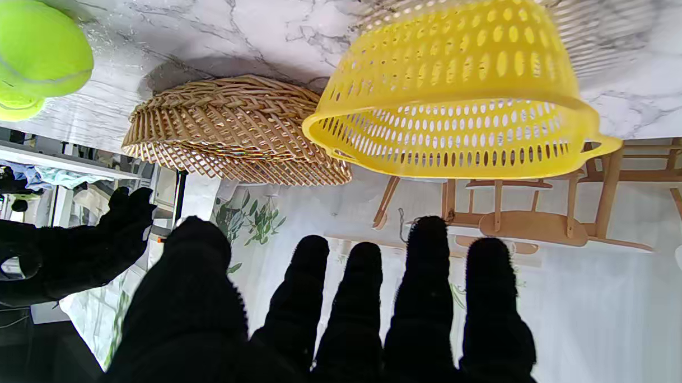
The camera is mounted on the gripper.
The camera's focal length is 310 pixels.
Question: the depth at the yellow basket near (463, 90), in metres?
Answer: From the lens, the yellow basket near (463, 90) is about 0.131 m away.

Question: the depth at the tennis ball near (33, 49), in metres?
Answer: From the lens, the tennis ball near (33, 49) is about 0.200 m away.

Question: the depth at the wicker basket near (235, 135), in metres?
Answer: From the lens, the wicker basket near (235, 135) is about 0.261 m away.

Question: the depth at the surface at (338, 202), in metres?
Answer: From the lens, the surface at (338, 202) is about 0.842 m away.

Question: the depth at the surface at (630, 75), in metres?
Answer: From the lens, the surface at (630, 75) is about 0.211 m away.

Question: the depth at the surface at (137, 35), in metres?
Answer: From the lens, the surface at (137, 35) is about 0.244 m away.

